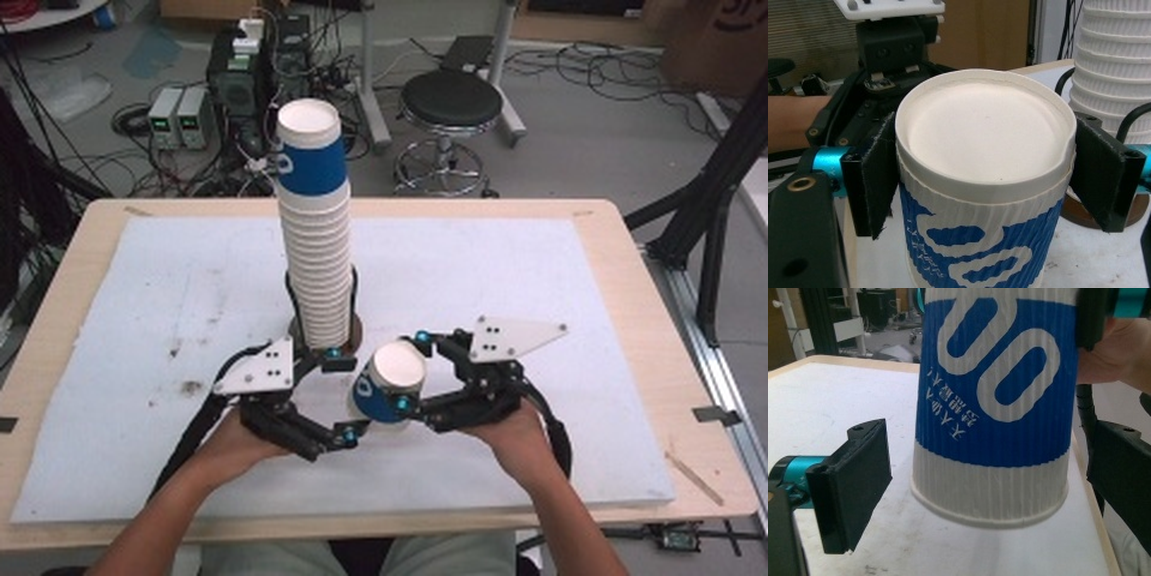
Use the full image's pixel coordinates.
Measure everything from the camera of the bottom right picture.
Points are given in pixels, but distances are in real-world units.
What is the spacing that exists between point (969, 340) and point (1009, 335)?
0.043ft

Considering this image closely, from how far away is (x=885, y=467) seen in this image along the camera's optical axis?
97 mm

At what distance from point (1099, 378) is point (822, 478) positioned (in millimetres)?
205

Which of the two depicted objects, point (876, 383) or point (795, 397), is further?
point (876, 383)

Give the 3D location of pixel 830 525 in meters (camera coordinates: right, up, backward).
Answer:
(-0.034, -0.025, -0.068)

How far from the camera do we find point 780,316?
2.183 m

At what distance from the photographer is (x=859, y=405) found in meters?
0.388

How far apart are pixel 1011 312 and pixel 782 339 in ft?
9.068

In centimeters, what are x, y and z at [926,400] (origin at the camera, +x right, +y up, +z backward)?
(-1.2, 1.2, -9.9)

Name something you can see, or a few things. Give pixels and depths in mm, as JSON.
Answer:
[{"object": "cup", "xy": [997, 401], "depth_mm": 90}]

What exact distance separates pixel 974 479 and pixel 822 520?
0.166 ft

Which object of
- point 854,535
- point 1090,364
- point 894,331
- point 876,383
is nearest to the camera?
point 854,535

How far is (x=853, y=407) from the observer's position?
14.96 inches

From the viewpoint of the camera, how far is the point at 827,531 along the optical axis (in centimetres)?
6.9

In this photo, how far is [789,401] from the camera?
39.1 centimetres

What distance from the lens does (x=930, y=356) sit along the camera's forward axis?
0.316ft

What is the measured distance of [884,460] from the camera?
0.096 m

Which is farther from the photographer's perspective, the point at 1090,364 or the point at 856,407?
the point at 856,407
